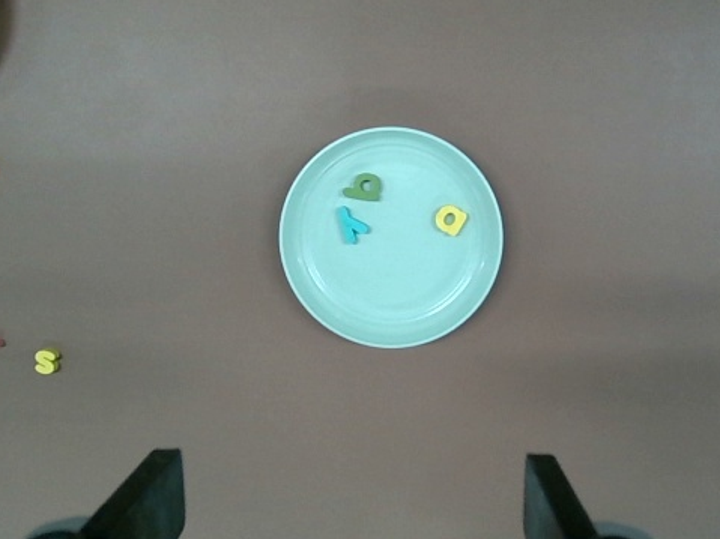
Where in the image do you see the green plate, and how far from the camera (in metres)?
[394, 305], 0.547 metres

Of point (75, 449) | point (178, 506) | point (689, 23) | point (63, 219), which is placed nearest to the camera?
point (178, 506)

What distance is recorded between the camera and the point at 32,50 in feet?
1.793

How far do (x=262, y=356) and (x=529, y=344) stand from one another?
0.259 m

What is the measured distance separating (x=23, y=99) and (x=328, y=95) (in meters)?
0.287

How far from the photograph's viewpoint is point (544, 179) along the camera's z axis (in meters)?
0.517

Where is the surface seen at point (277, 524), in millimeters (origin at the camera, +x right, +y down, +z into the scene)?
(-84, 263, 611)

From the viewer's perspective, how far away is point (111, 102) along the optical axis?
54.7 centimetres

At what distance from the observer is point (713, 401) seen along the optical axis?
21.10 inches

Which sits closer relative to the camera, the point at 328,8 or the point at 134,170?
the point at 328,8

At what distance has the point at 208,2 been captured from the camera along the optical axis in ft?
1.709

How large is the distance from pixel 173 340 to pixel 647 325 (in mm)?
456

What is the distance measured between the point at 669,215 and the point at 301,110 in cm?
34.9

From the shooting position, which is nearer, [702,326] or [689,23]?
[689,23]

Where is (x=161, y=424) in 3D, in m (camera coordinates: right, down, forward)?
(-0.199, 0.156, 0.603)

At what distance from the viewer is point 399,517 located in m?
0.594

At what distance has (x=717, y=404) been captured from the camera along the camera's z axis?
536 mm

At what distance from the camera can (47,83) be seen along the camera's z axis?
55.1 cm
